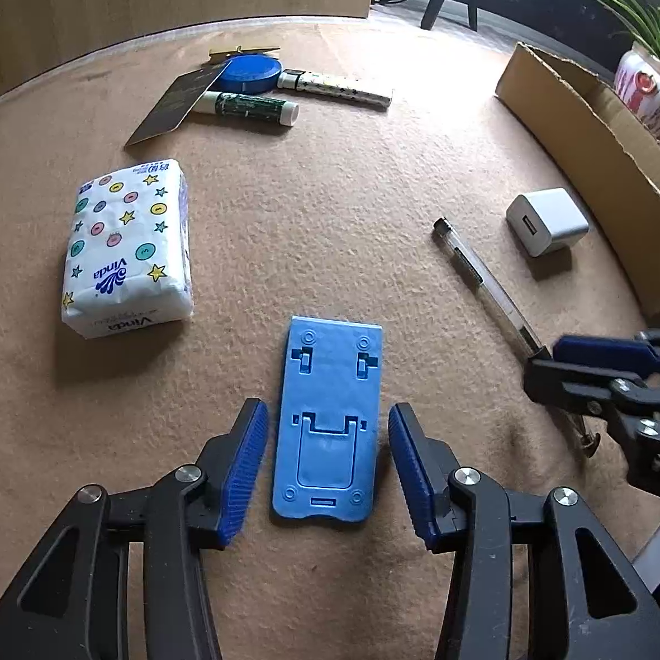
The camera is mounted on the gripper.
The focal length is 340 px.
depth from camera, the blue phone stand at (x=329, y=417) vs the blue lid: closer
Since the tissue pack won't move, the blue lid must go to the left in the image to meet it.
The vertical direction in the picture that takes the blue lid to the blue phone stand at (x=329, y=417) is down.
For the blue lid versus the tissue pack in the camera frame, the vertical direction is up.
